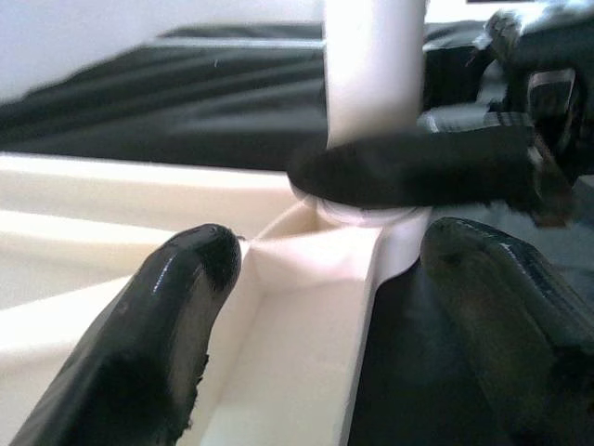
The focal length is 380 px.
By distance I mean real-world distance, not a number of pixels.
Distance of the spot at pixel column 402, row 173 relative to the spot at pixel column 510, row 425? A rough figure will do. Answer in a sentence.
The actual distance between the spot at pixel column 510, row 425 and the spot at pixel column 402, row 173 is close to 7 centimetres.

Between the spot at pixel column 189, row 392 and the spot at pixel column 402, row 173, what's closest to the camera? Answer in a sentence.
When the spot at pixel column 189, row 392 and the spot at pixel column 402, row 173 are compared by distance to the camera, the closer is the spot at pixel column 189, row 392.

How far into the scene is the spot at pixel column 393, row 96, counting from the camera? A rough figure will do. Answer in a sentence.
The spot at pixel column 393, row 96 is at a depth of 13 centimetres.

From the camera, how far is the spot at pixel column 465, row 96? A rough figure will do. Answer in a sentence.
The distance from the camera to the spot at pixel column 465, row 96 is 16 centimetres.

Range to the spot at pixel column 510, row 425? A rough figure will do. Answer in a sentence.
The depth of the spot at pixel column 510, row 425 is 7 centimetres.

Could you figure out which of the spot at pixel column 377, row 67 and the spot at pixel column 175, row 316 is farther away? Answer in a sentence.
Of the spot at pixel column 377, row 67 and the spot at pixel column 175, row 316, the camera is farther from the spot at pixel column 377, row 67.

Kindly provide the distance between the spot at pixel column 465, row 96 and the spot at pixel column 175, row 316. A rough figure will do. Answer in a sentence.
Between the spot at pixel column 465, row 96 and the spot at pixel column 175, row 316, the distance is 15 centimetres.

